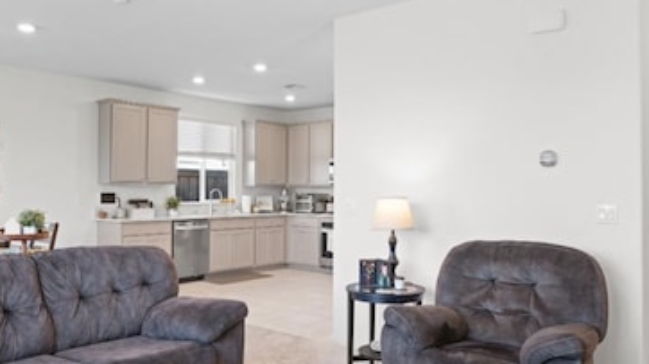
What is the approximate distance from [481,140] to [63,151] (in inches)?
200

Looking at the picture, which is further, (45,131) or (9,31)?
(45,131)

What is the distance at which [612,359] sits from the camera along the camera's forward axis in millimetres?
3424

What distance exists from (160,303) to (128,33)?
2761 millimetres

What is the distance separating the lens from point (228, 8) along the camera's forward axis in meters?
4.40

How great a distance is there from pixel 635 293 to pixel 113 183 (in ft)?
19.8

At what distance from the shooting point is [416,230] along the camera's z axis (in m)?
4.22

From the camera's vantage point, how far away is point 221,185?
907 cm

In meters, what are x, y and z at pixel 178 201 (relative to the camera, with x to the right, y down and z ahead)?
(-2.08, 0.28, 8.13)

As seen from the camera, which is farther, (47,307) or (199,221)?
(199,221)

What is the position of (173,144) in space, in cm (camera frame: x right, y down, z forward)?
(-208, -51, 787)

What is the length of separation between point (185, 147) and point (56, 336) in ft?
18.8

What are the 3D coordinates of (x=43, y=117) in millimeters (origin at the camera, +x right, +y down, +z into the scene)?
(-3267, -748, 6643)

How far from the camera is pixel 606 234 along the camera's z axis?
3420mm

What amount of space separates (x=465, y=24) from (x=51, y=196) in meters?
5.10

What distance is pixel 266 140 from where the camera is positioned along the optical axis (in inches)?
367

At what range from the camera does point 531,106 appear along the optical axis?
3712 mm

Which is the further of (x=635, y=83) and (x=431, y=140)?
(x=431, y=140)

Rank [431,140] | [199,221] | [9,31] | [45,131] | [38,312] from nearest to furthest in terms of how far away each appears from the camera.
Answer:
[38,312], [431,140], [9,31], [45,131], [199,221]

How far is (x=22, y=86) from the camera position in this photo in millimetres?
6453

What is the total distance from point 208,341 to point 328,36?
3.11 meters

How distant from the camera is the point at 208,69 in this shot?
21.6 feet

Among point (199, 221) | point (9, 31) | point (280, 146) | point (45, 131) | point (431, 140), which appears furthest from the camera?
point (280, 146)
